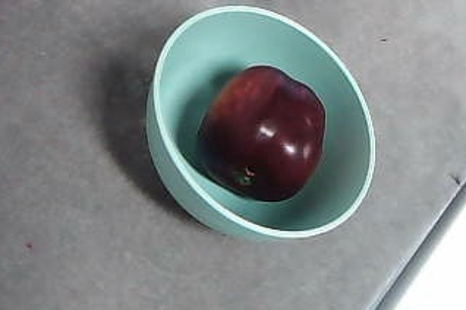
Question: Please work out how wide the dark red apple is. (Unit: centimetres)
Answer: 6.0 centimetres

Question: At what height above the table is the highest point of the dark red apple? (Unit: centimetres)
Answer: 5.4 centimetres

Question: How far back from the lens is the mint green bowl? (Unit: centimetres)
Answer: 34.4 centimetres

